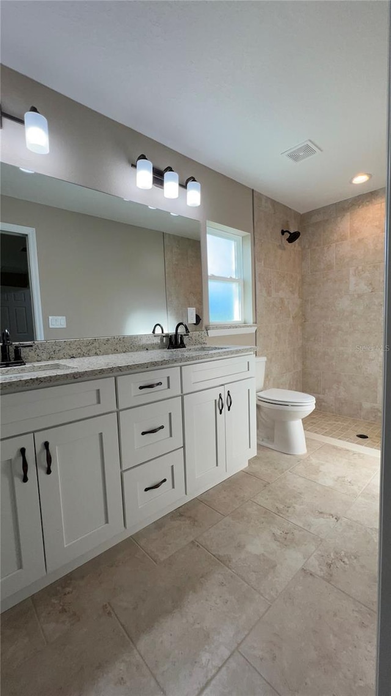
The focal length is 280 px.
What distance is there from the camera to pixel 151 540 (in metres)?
1.45

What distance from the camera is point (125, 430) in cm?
135

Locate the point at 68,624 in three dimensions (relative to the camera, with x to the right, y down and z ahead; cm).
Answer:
(-48, 104, 105)

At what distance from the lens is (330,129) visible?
6.31 feet

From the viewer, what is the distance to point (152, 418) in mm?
1454

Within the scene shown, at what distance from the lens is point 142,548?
54.9 inches

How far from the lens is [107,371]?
4.13 ft

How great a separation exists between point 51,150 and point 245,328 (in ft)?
6.26

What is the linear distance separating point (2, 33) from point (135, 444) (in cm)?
194

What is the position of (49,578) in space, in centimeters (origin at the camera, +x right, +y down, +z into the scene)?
(-63, 100, 121)

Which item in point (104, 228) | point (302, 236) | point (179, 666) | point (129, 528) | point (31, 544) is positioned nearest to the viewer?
point (179, 666)

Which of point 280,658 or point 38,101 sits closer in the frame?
point 280,658

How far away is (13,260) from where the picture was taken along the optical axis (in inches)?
57.0

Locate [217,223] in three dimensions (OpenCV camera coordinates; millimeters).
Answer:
(185, -1060, 2389)

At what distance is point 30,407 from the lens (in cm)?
107

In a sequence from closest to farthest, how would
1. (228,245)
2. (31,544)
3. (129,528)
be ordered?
(31,544)
(129,528)
(228,245)

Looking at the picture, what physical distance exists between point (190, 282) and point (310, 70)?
1369 mm

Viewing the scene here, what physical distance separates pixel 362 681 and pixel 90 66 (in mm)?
2693

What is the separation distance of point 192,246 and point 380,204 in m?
2.06

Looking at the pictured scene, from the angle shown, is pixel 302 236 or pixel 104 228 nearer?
pixel 104 228

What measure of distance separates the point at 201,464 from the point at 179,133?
2168mm

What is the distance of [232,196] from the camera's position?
8.21 feet
